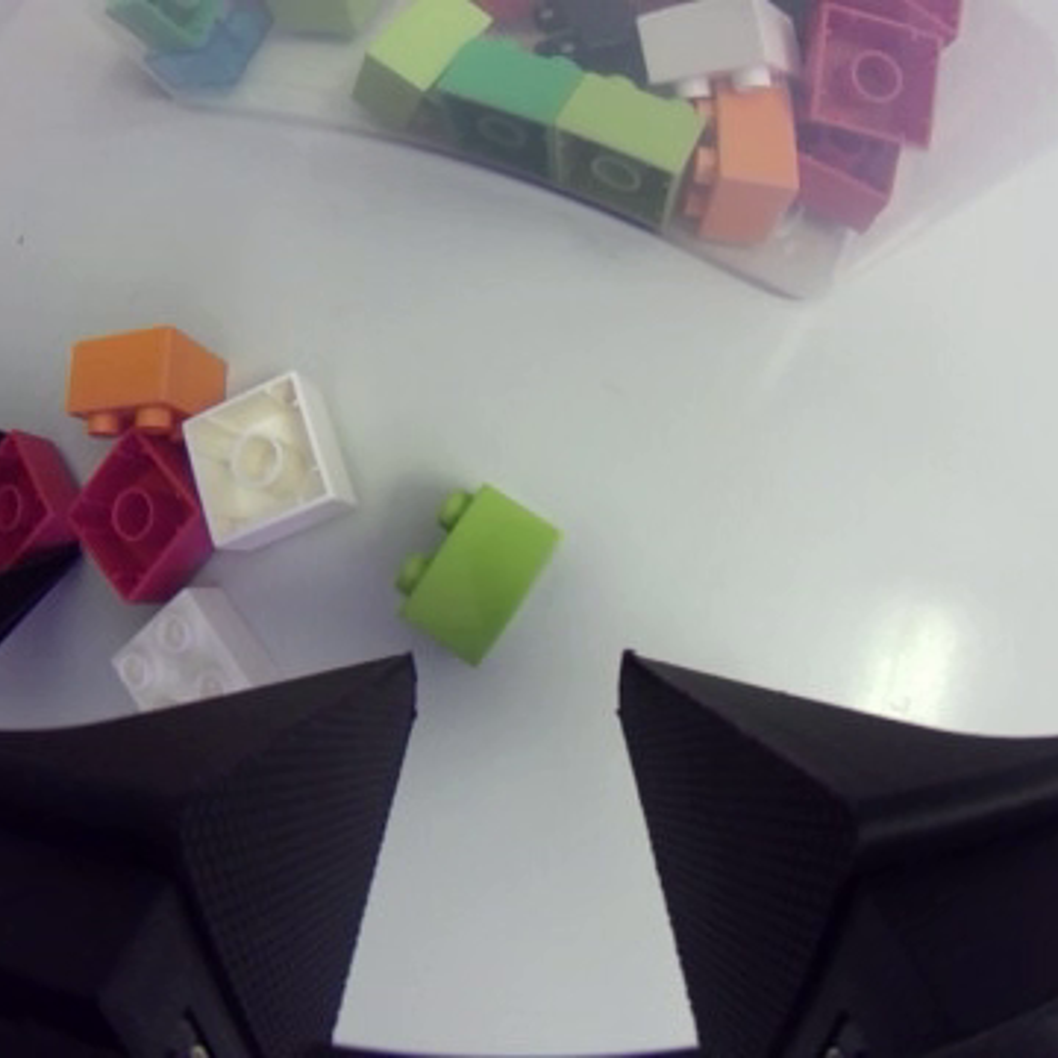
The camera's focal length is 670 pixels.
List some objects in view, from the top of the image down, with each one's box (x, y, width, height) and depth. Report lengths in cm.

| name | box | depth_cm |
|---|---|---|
| lime green toy block | [353, 0, 138, 129] | 13.1 |
| white toy block | [638, 0, 161, 97] | 8.8 |
| red toy block | [805, 0, 138, 147] | 7.6 |
| blue toy block | [144, 3, 129, 91] | 13.6 |
| lime green toy block | [435, 38, 150, 141] | 13.0 |
| lime green toy block | [555, 73, 150, 156] | 13.2 |
| orange toy block | [682, 85, 117, 159] | 12.0 |
| red toy block | [796, 123, 106, 109] | 10.4 |
| orange toy block | [68, 326, 158, 112] | 13.5 |
| white toy block | [185, 373, 171, 177] | 14.2 |
| red toy block | [71, 432, 141, 170] | 14.7 |
| lime green toy block | [397, 485, 164, 179] | 12.6 |
| white toy block | [112, 588, 167, 123] | 14.0 |

